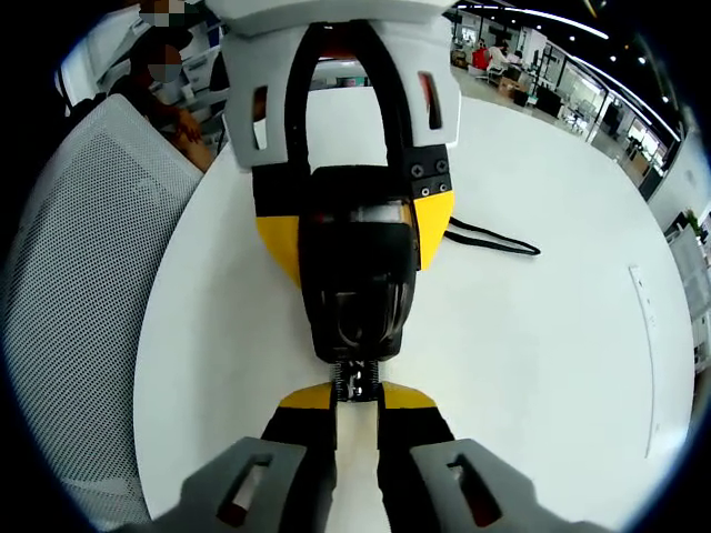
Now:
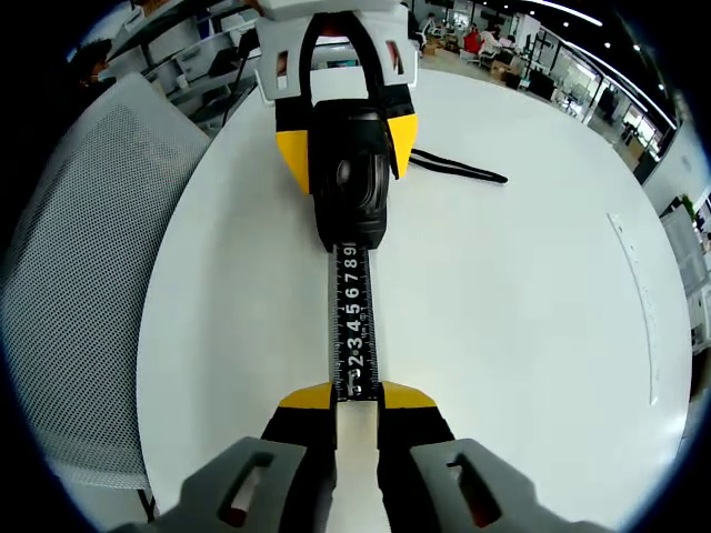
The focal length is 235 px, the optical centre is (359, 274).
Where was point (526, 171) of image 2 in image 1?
[554, 233]
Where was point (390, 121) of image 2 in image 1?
[418, 203]
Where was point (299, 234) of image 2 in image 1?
[297, 331]
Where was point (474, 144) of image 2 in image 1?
[502, 200]
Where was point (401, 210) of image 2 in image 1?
[420, 303]
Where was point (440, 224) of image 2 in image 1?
[463, 322]
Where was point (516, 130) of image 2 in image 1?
[541, 174]
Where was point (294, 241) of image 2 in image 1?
[292, 339]
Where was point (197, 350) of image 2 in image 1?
[193, 440]
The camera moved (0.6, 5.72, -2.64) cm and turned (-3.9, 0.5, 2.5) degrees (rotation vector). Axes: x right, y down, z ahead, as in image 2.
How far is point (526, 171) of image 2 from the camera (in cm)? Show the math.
In image 1: (554, 233)
Lens distortion: too large to triangulate
Estimated depth ≈ 20.8 cm
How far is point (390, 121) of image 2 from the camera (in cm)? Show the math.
In image 1: (418, 203)
Lens distortion: too large to triangulate
Estimated depth ≈ 12.6 cm
